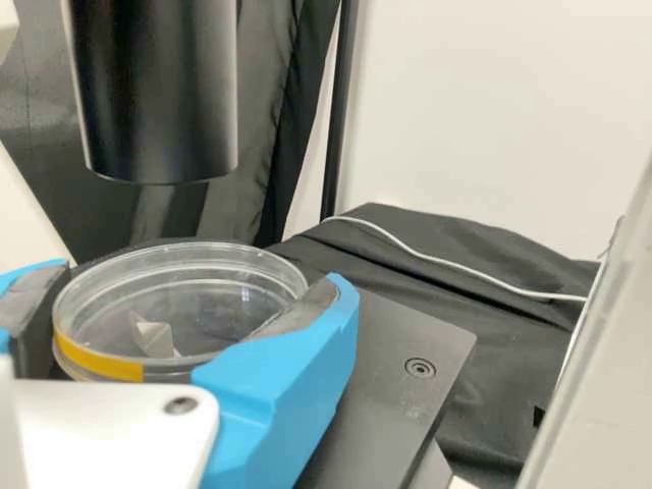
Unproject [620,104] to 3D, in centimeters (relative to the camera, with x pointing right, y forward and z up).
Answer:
(51.3, 80.2, 24.2)

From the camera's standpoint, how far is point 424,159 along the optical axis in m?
1.031

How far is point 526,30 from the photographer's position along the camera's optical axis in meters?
0.841

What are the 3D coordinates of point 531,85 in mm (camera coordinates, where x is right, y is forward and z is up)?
(385, 866, 298)

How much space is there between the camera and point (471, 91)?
36.53 inches

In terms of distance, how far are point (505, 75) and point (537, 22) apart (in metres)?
0.100

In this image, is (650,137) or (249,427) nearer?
(249,427)

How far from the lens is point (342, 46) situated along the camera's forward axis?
1015 mm

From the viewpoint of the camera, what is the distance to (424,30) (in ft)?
3.075

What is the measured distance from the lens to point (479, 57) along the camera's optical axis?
0.899 meters

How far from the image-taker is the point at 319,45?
102.2cm

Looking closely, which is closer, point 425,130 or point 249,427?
point 249,427

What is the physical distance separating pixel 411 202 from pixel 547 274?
0.536 m

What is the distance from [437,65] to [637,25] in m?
0.344

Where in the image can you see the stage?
(388, 350)

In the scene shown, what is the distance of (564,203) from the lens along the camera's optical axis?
2.959ft

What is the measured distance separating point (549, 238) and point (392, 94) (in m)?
0.452

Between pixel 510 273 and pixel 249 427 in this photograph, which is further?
pixel 510 273
